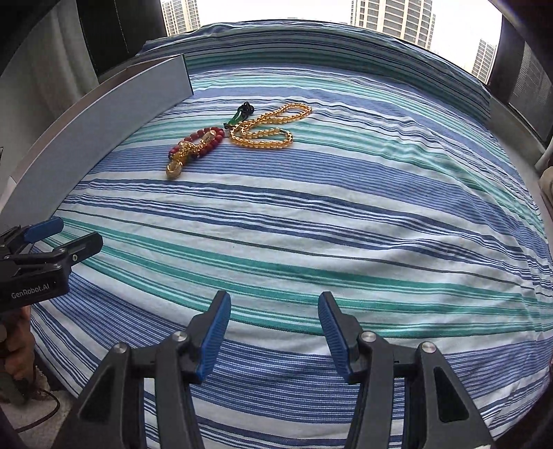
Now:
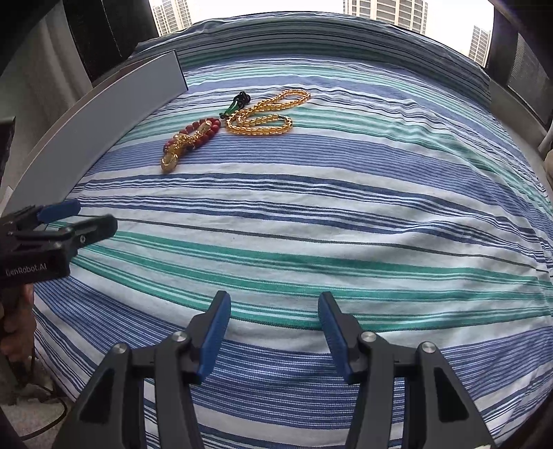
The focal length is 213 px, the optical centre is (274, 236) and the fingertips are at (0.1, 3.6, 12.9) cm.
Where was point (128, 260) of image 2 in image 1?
[132, 261]
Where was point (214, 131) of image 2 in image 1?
[218, 140]
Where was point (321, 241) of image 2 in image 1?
[312, 254]
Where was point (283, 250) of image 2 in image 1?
[277, 261]
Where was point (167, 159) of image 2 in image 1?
[172, 166]
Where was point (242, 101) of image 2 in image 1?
[245, 111]
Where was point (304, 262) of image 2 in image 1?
[296, 272]
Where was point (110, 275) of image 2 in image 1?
[114, 274]
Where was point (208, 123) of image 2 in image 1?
[213, 133]
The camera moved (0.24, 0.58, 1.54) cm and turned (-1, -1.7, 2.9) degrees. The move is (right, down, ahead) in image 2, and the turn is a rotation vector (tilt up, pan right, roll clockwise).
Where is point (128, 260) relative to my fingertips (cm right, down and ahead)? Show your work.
In image 1: (132, 261)
Lens distortion: too large to triangulate
Depth by eye ~ 14.8 cm
Right of the camera ~ -12.4 cm
Down from the camera ~ 2.0 cm
Offset = (right, down, depth) - fingertips = (-12.4, 2.0, 14.8) - (0.1, 3.6, 12.9) = (-12.5, -1.6, 1.9) cm
Would closing now pinch that exact spot? no
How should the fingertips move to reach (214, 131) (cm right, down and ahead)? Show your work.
In image 1: (218, 140)
Lens distortion: too large to triangulate
Depth by eye ~ 21.9 cm
Right of the camera ~ -7.0 cm
Down from the camera ~ -12.4 cm
Offset = (right, down, depth) - fingertips = (-7.0, -12.4, 21.9) - (0.1, 3.6, 12.9) = (-7.1, -16.0, 9.0) cm
Would closing now pinch that exact spot? no
